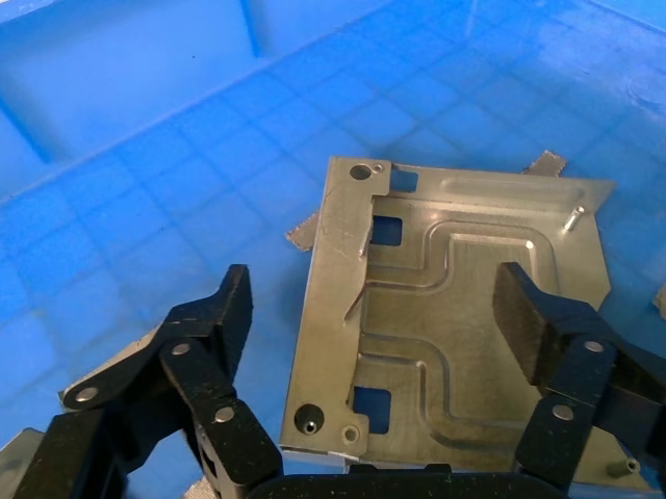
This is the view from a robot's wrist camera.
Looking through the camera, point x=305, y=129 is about 30 cm away.
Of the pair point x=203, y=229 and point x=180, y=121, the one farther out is point x=180, y=121.
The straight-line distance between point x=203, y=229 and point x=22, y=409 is 12 cm.
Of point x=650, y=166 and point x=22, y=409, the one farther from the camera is point x=650, y=166.
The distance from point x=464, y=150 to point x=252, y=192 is 13 cm.
